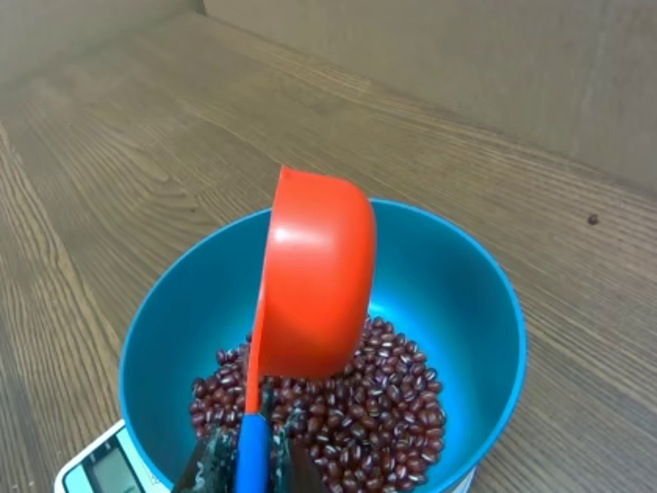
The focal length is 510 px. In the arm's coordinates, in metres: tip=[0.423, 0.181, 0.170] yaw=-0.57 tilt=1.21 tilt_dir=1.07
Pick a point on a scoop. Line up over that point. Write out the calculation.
Scoop: pixel (316, 274)
Where the gripper would land: (265, 465)
Offset right in the image ≈ 0.012 m
Offset up in the image ≈ 0.049 m
Image right, in the arm's axes = (cos(yaw), sin(yaw)) = (cos(-0.57), sin(-0.57)) = (0.842, -0.540)
Image up, in the arm's axes = (-sin(yaw), cos(yaw)) = (0.540, 0.842)
Move = offset right × image right + offset up × image up = 0.012 × (0.842, -0.540) + 0.049 × (0.540, 0.842) = (0.037, 0.035) m
New position = tip + move = (0.423, 0.181) + (0.037, 0.035) = (0.460, 0.216) m
Distance to move = √(0.037² + 0.035²) = 0.051 m
Lined up before moving (within 0.02 m)? 0.051 ≥ 0.02, so no
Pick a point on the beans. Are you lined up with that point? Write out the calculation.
Beans: pixel (387, 415)
Where the gripper would land: (265, 465)
Offset right in the image ≈ 0.034 m
Offset up in the image ≈ 0.080 m
Image right, in the arm's axes = (cos(yaw), sin(yaw)) = (cos(-0.57), sin(-0.57)) = (0.842, -0.540)
Image up, in the arm's axes = (-sin(yaw), cos(yaw)) = (0.540, 0.842)
Move = offset right × image right + offset up × image up = 0.034 × (0.842, -0.540) + 0.080 × (0.540, 0.842) = (0.072, 0.049) m
New position = tip + move = (0.423, 0.181) + (0.072, 0.049) = (0.495, 0.230) m
Distance to move = √(0.072² + 0.049²) = 0.087 m
Lined up (within 0.02 m)? 0.087 ≥ 0.02, so no
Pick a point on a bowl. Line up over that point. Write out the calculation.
Bowl: pixel (468, 313)
Where the gripper would land: (265, 465)
Offset right in the image ≈ 0.077 m
Offset up in the image ≈ 0.113 m
Image right, in the arm's axes = (cos(yaw), sin(yaw)) = (cos(-0.57), sin(-0.57)) = (0.842, -0.540)
Image up, in the arm's axes = (-sin(yaw), cos(yaw)) = (0.540, 0.842)
Move = offset right × image right + offset up × image up = 0.077 × (0.842, -0.540) + 0.113 × (0.540, 0.842) = (0.126, 0.054) m
New position = tip + move = (0.423, 0.181) + (0.126, 0.054) = (0.549, 0.235) m
Distance to move = √(0.126² + 0.054²) = 0.137 m
Lined up before moving (within 0.02 m)? 0.137 ≥ 0.02, so no
